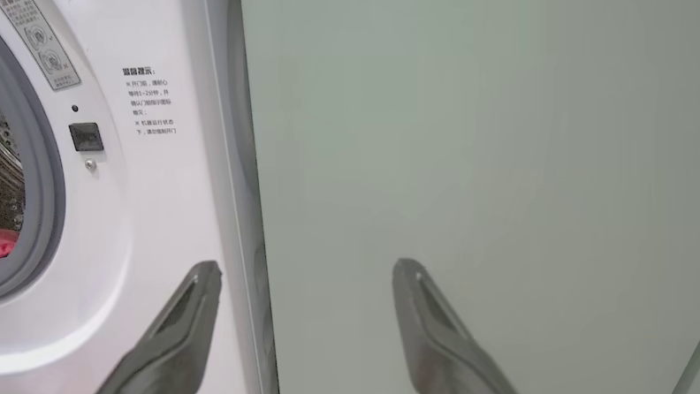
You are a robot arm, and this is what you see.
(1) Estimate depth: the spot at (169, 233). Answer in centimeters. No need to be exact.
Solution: 35
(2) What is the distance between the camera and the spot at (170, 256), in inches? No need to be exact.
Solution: 14
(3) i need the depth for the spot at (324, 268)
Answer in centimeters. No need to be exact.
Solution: 39
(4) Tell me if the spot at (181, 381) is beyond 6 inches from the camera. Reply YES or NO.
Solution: NO
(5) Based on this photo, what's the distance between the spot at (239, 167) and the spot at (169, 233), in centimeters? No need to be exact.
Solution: 8
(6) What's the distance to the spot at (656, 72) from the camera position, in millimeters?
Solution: 334
